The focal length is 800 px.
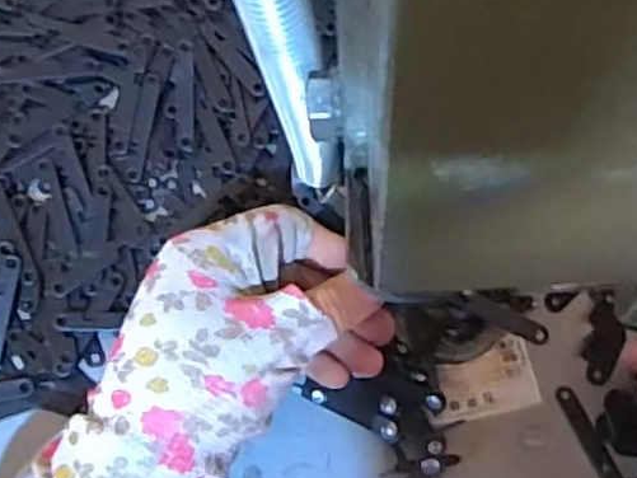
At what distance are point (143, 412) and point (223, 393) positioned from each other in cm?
2.7

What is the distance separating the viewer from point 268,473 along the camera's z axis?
34.8cm

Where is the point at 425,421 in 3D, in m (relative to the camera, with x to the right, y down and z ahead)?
(0.048, 0.081, 0.347)

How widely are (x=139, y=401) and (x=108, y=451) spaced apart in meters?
0.02

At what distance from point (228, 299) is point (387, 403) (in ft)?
0.31

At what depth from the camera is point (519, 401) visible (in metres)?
0.35

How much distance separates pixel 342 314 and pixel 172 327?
0.211 ft

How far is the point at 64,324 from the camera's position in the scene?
36.4cm

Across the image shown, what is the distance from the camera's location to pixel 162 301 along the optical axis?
11.30 inches

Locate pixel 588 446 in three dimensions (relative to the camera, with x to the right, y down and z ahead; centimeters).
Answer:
(12.1, 9.3, 34.3)

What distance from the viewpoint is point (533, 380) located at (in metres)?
0.35

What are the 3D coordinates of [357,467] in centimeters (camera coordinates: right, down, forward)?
(1.8, 10.1, 34.6)

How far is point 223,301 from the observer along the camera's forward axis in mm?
287

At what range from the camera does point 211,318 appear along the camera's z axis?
0.927 ft

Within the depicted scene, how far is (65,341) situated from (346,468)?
13.8 centimetres

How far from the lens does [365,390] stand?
34.0 centimetres

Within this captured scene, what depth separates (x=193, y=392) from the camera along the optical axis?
0.898ft
